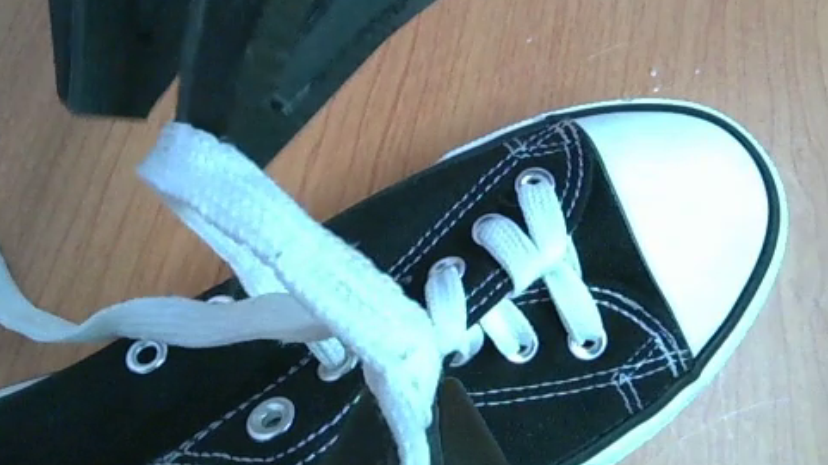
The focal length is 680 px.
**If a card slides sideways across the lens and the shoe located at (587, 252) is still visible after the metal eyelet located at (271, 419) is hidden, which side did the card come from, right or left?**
left

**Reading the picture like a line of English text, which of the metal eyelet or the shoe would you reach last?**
the shoe

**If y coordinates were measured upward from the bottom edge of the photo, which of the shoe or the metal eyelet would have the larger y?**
the shoe

